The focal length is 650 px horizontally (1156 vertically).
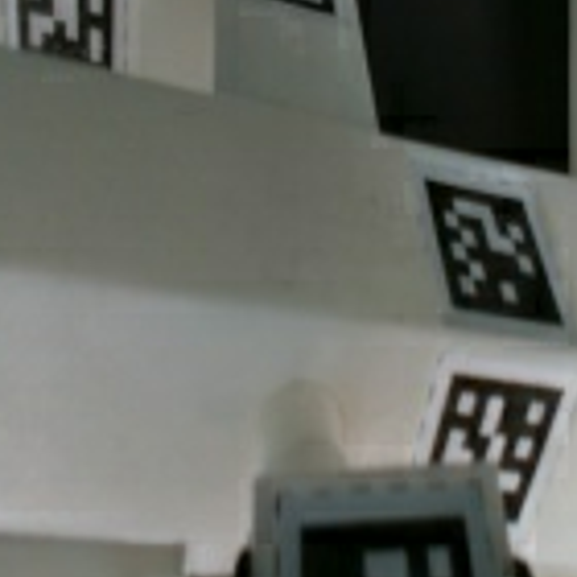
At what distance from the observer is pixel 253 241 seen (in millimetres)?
99

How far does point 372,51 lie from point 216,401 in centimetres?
11.1

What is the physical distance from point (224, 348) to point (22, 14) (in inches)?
3.23

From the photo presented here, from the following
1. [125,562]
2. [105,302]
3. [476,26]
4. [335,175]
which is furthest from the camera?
[476,26]

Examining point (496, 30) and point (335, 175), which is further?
point (496, 30)

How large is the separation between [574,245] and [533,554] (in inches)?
1.33

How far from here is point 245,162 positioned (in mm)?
107

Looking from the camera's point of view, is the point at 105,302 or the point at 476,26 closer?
the point at 105,302

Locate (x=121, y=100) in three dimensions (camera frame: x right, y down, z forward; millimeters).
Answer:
(-27, -17, 107)

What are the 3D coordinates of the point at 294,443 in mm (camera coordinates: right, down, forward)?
(1, 13, 94)

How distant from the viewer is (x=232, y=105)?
113 millimetres

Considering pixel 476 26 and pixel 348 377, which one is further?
pixel 476 26

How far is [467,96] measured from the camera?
0.199 metres

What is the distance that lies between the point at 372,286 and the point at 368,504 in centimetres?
2.9

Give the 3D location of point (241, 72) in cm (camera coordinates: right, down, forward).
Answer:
(-0.9, -2.3, 12.2)

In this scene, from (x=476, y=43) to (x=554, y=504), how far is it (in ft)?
0.329

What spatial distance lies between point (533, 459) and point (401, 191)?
35 millimetres

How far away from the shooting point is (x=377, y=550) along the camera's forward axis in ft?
0.241

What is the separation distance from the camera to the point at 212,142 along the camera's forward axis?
107mm

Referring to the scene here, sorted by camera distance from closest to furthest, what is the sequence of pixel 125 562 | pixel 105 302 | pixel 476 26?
pixel 105 302 → pixel 125 562 → pixel 476 26

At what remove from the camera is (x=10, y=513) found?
10.2 cm

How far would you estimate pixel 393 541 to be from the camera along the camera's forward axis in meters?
0.074

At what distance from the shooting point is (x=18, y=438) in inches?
3.82
